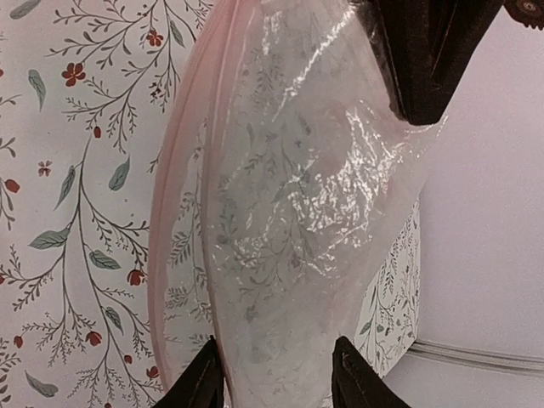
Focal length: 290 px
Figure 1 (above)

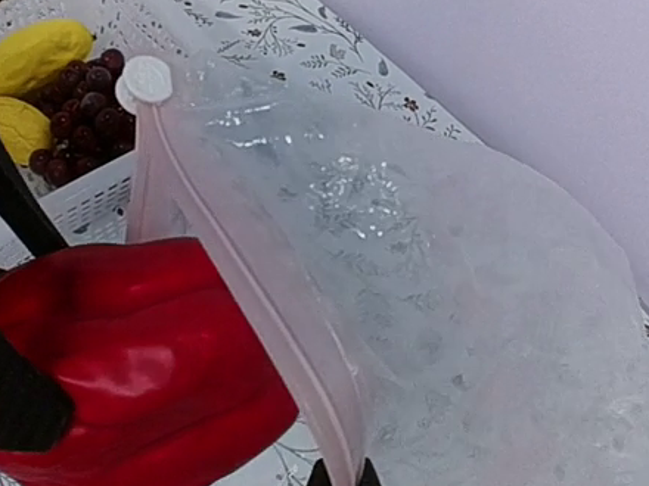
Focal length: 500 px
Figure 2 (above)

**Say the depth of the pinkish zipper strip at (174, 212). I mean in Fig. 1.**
Depth: 21.0 cm.

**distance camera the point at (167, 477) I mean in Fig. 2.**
11.5 cm, roughly.

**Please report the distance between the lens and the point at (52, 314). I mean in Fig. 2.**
10.0 cm, roughly.

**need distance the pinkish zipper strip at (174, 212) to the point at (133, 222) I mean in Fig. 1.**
roughly 3.3 cm

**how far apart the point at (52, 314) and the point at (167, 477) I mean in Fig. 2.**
~5.0 cm

